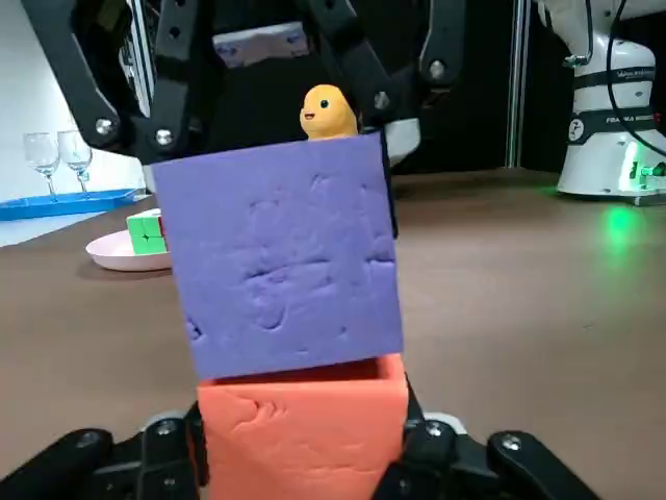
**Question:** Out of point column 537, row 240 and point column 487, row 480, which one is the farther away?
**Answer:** Point column 537, row 240, it's more distant.

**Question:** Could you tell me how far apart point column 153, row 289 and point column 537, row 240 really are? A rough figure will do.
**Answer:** I get 43 cm.

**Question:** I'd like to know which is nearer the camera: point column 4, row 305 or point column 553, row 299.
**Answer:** Point column 553, row 299, I think.

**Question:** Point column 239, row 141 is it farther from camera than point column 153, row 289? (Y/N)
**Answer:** Y.

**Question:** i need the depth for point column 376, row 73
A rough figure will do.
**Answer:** Its depth is about 15 cm.

